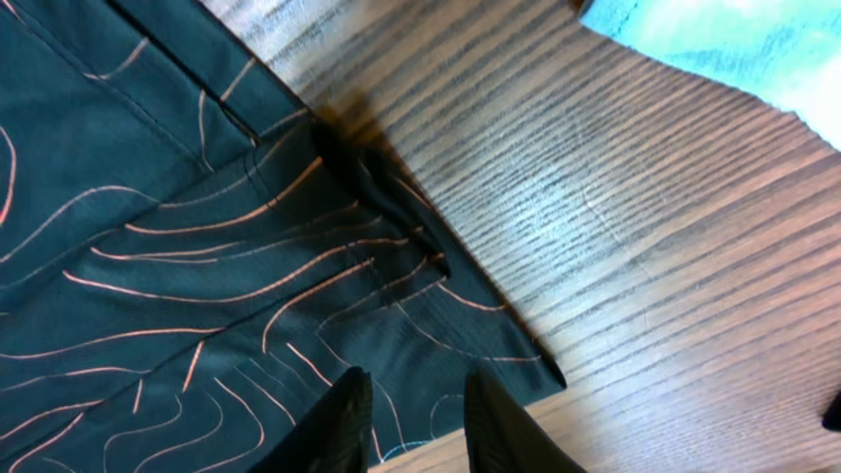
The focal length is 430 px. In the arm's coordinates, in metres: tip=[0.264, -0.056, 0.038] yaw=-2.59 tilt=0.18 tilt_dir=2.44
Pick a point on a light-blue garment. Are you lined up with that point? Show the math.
Light-blue garment: pixel (760, 45)
Going straight down, the gripper lands at: (409, 264)
Offset right in the image ~ 0.078 m
Offset up in the image ~ 0.065 m
Image right, in the arm's axes = (cos(yaw), sin(yaw)) = (cos(-2.59), sin(-2.59)) = (-0.852, -0.524)
Image up, in the arm's axes = (-sin(yaw), cos(yaw)) = (0.524, -0.852)
Move = offset right * image right + offset up * image up = 0.078 * (-0.852, -0.524) + 0.065 * (0.524, -0.852) = (-0.032, -0.096) m
Target = tip + move = (0.264, -0.056) + (-0.032, -0.096) = (0.232, -0.152) m
Distance to move = sqrt((-0.032)**2 + (-0.096)**2) = 0.101 m
Lined up (within 0.02 m)? 0.101 >= 0.02, so no
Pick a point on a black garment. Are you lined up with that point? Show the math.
Black garment: pixel (231, 262)
Going straight down, the gripper lands at: (409, 264)
Offset right in the image ~ -0.054 m
Offset up in the image ~ 0.002 m
Image right, in the arm's axes = (cos(yaw), sin(yaw)) = (cos(-2.59), sin(-2.59)) = (-0.852, -0.524)
Image up, in the arm's axes = (-sin(yaw), cos(yaw)) = (0.524, -0.852)
Move = offset right * image right + offset up * image up = -0.054 * (-0.852, -0.524) + 0.002 * (0.524, -0.852) = (0.047, 0.027) m
Target = tip + move = (0.264, -0.056) + (0.047, 0.027) = (0.311, -0.029) m
Distance to move = sqrt(0.047**2 + 0.027**2) = 0.054 m
Lined up (within 0.02 m)? 0.054 >= 0.02, so no
